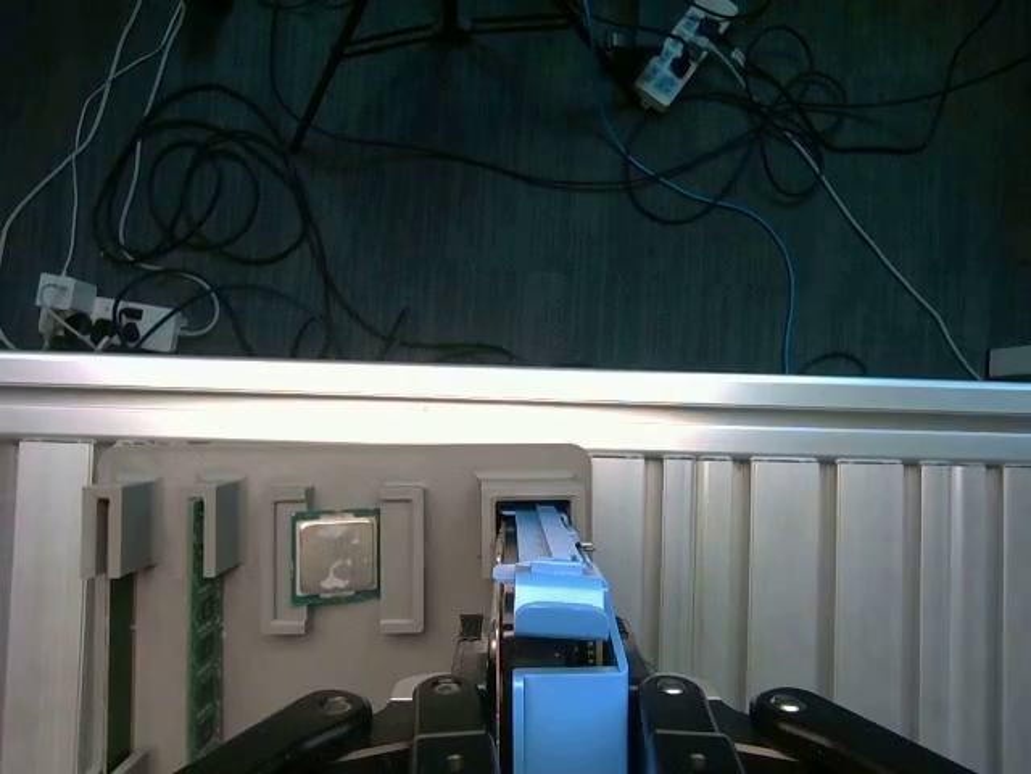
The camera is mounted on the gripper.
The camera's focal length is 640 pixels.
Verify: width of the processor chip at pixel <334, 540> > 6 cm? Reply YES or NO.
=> NO
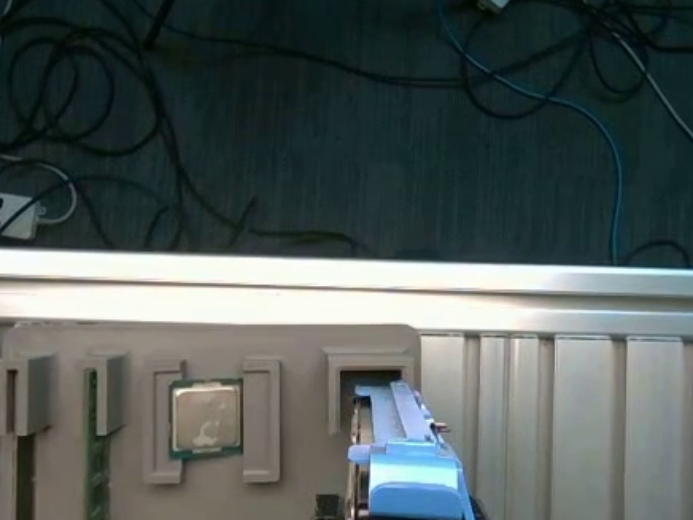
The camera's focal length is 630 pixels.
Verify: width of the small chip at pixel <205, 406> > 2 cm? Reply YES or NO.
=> YES
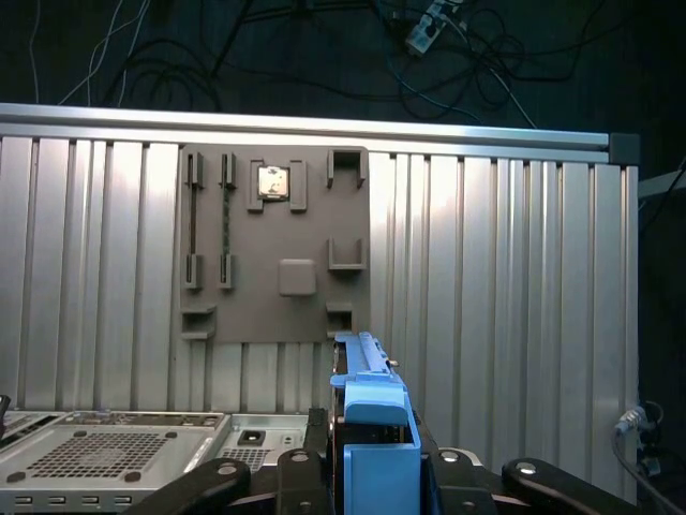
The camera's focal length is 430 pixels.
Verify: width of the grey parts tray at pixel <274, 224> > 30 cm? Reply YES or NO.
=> NO
